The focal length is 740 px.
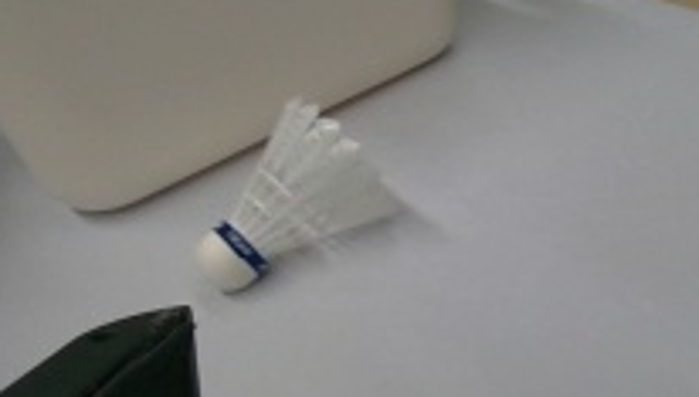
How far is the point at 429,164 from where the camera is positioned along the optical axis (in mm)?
358

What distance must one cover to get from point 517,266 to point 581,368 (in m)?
0.06

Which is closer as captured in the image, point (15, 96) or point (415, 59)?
point (15, 96)

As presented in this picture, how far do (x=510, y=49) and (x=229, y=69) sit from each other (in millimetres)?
166

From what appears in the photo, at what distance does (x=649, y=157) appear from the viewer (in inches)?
12.65

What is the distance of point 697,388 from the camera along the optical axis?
8.49 inches

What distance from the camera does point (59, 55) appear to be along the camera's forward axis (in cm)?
33.4

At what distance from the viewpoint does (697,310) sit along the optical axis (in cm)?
24.1

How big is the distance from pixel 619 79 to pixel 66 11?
25.9 centimetres

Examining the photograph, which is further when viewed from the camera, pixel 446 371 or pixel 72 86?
pixel 72 86

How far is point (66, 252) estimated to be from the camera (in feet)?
1.21

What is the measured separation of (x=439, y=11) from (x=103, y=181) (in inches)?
7.79

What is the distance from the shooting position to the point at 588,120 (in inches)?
14.06

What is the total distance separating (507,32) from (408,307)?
238 millimetres

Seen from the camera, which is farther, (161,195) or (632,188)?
(161,195)

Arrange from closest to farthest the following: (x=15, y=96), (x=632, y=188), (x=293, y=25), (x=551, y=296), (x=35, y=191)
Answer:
(x=551, y=296), (x=632, y=188), (x=15, y=96), (x=293, y=25), (x=35, y=191)

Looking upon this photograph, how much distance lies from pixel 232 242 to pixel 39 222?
0.14 m

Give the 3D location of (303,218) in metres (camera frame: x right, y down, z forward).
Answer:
(-0.018, 0.009, 0.316)

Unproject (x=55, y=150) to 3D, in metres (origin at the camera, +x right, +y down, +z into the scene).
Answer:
(-0.126, -0.019, 0.356)

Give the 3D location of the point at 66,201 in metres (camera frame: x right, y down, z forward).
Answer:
(-0.130, 0.003, 0.377)

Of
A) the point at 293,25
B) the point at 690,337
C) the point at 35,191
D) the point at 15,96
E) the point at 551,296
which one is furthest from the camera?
the point at 35,191

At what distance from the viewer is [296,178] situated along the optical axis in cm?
30.3

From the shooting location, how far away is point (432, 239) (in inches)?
12.27
